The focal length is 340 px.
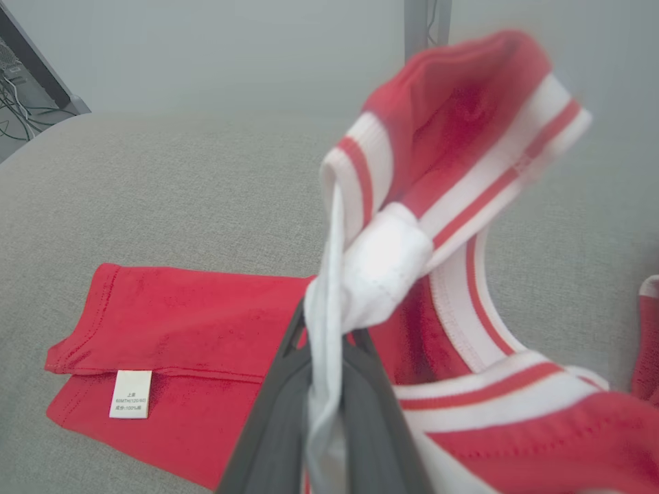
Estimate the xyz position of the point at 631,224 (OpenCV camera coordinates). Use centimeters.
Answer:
(22.9, -1.7, 25.4)

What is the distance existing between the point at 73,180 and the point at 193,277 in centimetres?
29.0

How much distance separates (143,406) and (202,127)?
0.352 m

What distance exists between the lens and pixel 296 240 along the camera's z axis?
28.6 cm

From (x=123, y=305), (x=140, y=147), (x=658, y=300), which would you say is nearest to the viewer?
(x=658, y=300)

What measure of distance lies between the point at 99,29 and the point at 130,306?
0.766 m

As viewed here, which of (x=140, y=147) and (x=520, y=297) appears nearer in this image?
(x=520, y=297)

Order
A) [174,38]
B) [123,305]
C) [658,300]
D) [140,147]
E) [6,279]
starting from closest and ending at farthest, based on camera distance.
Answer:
[658,300] < [123,305] < [6,279] < [140,147] < [174,38]

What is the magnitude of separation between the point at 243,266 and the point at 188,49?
0.636 meters

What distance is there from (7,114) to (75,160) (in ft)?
4.146

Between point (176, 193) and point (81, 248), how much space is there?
10.9cm

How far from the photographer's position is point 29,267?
33.4cm

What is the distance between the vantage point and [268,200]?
323mm

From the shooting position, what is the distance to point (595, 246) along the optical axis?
0.248 metres

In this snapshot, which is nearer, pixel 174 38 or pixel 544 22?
pixel 544 22

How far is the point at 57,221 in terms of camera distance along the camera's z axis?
1.212 feet

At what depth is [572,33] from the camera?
47.2cm

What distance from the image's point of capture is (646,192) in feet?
0.897

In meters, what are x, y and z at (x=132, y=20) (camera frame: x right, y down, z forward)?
(-0.407, -0.469, 0.663)

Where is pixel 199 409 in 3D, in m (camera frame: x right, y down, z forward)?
(-0.085, 0.107, 0.217)

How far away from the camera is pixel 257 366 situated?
222 mm

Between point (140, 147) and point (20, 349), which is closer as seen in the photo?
point (20, 349)

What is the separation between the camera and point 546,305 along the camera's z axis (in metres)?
0.226
